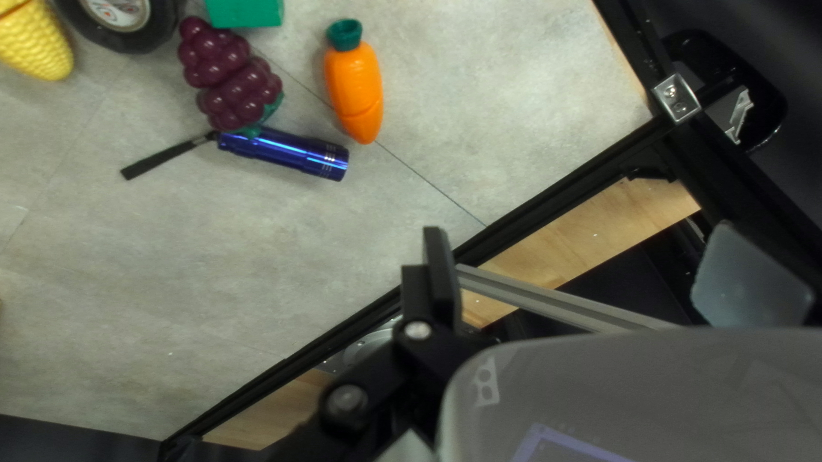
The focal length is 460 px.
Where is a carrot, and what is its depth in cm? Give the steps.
Position in the image: (352, 66)
Endpoints: (327, 87), (380, 77)
Span in pixels = sqrt((380 - 327)^2 + (87 - 77)^2) = 54 px
Real span ≈ 3.3 cm
Distance = focal length * real span / span in pixels = 460 * 3.3 / 54 = 28.1 cm
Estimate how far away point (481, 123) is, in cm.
34.3
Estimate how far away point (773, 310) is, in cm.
12.2
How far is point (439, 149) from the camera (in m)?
0.357
